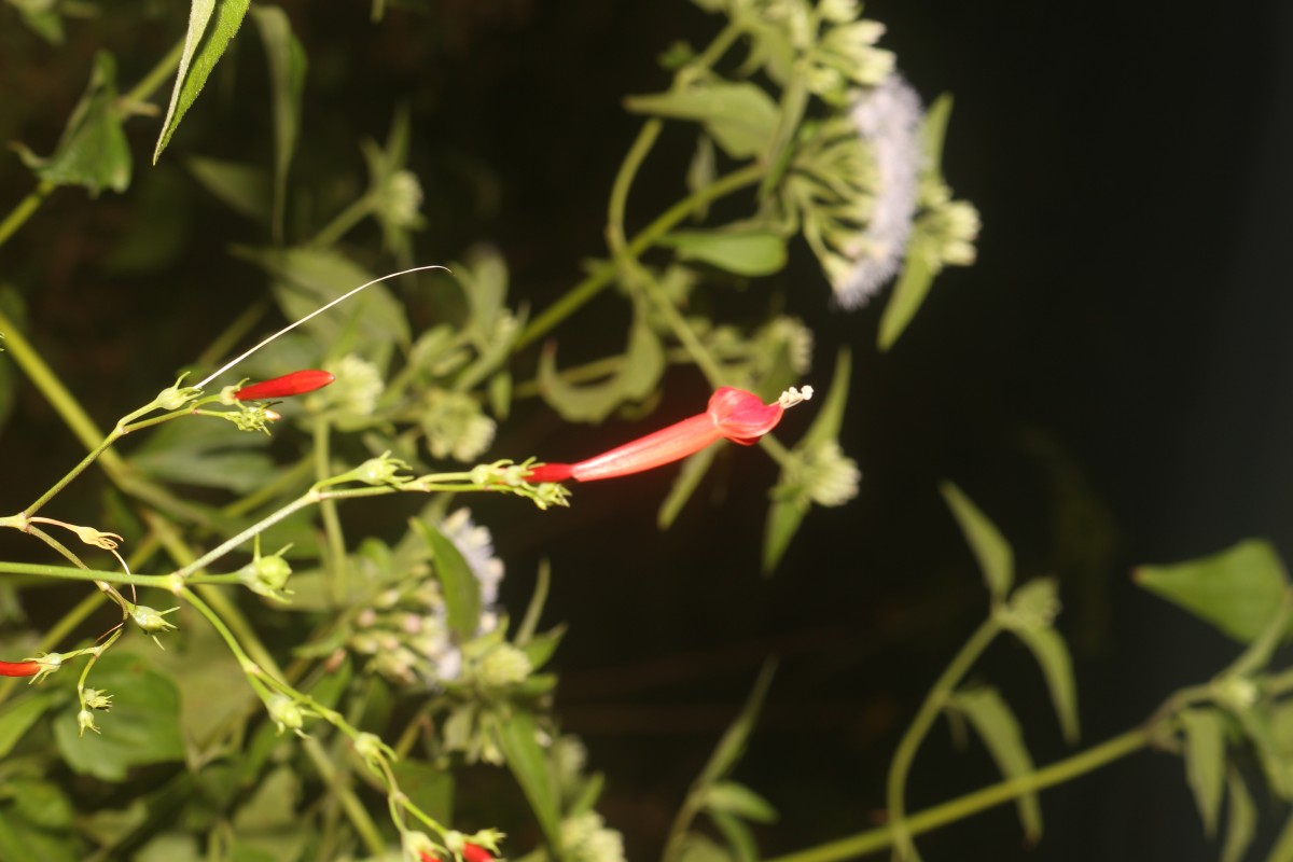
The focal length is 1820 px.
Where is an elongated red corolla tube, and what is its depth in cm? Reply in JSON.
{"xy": [681, 435], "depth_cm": 20.0}
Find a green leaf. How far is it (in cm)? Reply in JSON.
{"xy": [324, 287], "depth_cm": 27.3}
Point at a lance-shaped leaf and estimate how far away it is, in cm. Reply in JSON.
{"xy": [1002, 746], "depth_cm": 32.1}
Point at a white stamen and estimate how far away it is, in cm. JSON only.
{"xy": [310, 316], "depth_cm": 18.6}
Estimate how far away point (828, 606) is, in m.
0.434
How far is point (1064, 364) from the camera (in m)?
0.417
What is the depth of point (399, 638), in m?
0.246
